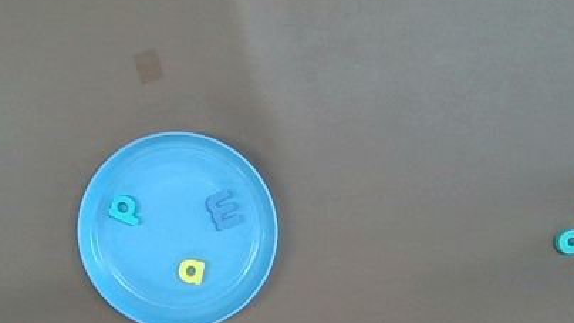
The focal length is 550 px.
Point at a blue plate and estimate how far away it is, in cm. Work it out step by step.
Pixel: (178, 215)
Edges: (78, 231), (277, 231)
Size in pixels = 277 − 78 = 199 px
Real size ≈ 19.7 cm
Depth = focal length × real size / size in pixels = 550 × 19.7 / 199 = 54.4 cm
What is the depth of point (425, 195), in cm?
55.9
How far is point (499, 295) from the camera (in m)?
0.573
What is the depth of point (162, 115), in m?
0.551
